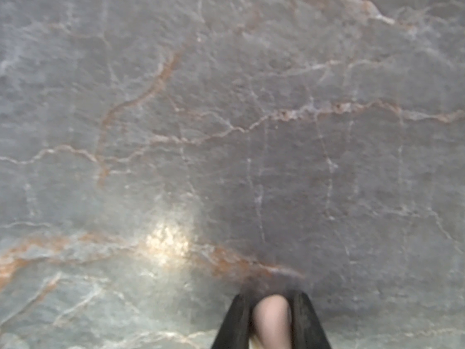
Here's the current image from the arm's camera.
Input: Find the gripper displacement, left-right and up-down in the camera view, that aligns it with the pale pink earbud seen at (x=272, y=345).
Output: Right 2 mm, then down 6 mm.
Input: What depth does the camera see the pale pink earbud seen at (x=272, y=345) at?
Output: ~90 mm.
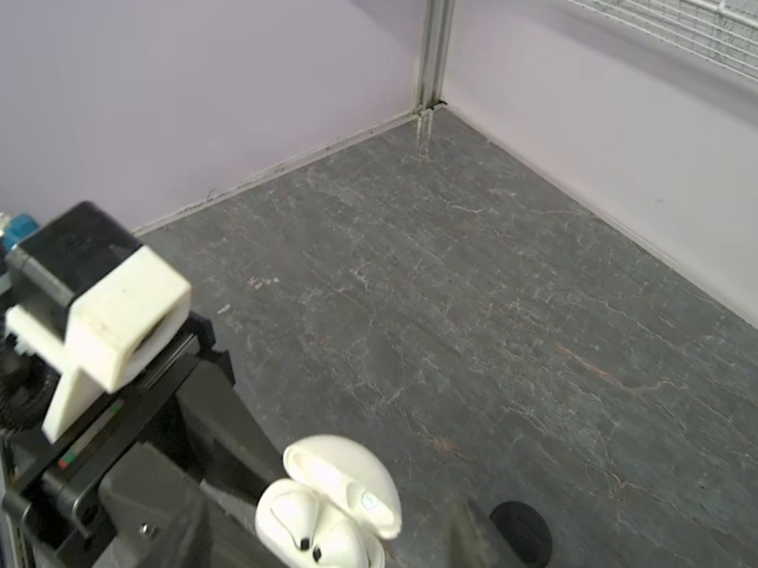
Input: What depth does the camera see the white earbud seen at (x=297, y=507) at?
Output: ~172 mm.
